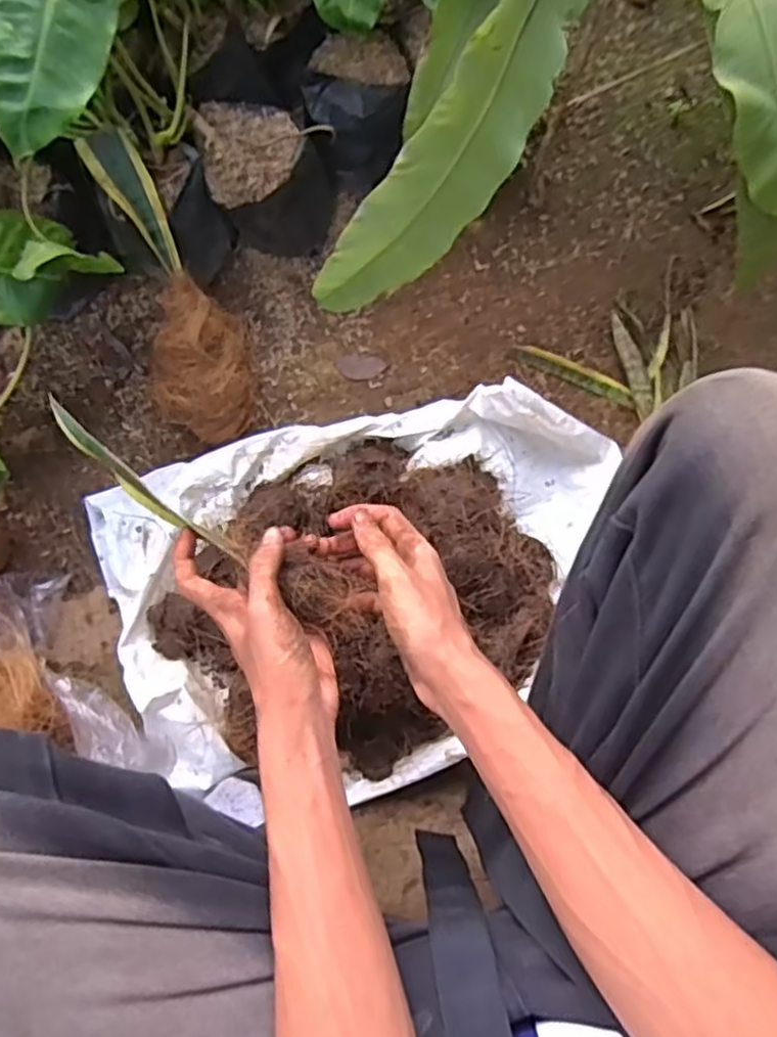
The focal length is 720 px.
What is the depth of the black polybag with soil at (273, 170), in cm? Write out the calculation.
Endpoints: (266, 106), (267, 254)
Physical size ~ 14.3 cm
Size in pixels = sqrt((267 - 266)**2 + (254 - 106)**2) = 148 px
Depth = focal length * physical size / size in pixels = 720 * 14.3 / 148 = 69.6 cm
